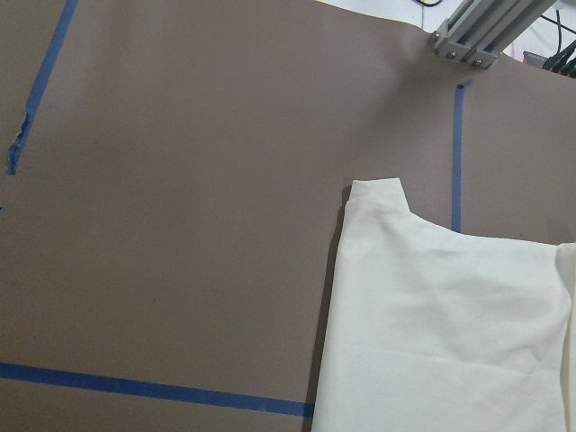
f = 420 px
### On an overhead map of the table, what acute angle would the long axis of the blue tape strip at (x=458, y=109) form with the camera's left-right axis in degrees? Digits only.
80

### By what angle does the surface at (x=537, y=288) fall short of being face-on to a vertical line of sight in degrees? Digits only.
0

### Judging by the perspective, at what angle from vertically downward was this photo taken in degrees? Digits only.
21

